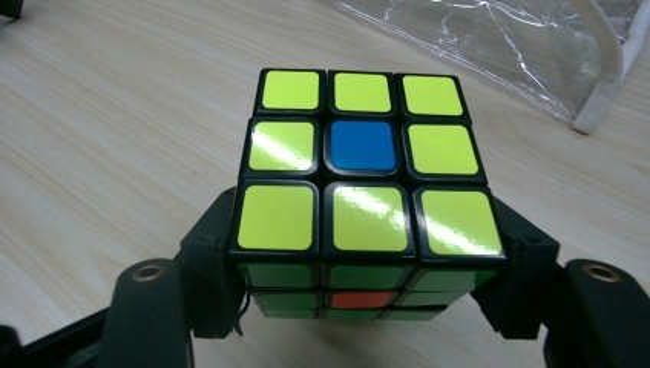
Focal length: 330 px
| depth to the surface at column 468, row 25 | 25.6cm |
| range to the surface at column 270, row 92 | 7.8cm |
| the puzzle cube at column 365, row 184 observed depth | 6.5cm |
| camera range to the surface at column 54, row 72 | 21.9cm |
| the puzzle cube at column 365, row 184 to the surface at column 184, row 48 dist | 22.4cm |
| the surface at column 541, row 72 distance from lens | 22.6cm |
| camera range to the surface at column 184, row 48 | 23.6cm |
